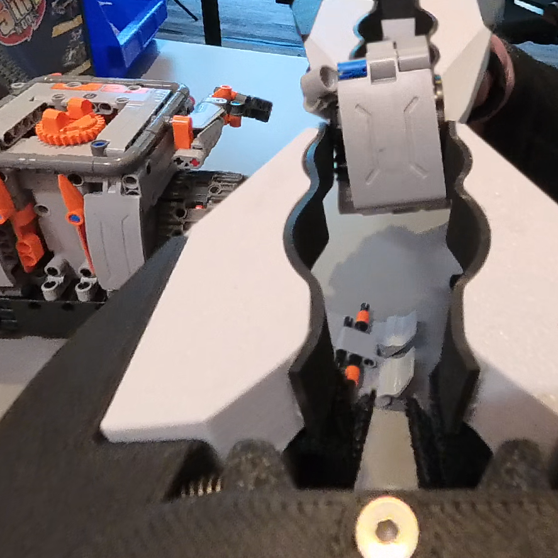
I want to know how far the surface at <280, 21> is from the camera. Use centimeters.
around 325.1 centimeters
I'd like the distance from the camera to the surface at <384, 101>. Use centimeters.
around 11.6 centimeters
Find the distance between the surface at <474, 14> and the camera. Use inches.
around 6.9 inches
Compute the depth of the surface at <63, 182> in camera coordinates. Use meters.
around 0.245 meters
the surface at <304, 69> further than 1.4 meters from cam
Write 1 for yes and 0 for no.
0
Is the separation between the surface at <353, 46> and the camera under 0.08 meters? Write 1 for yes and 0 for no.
0
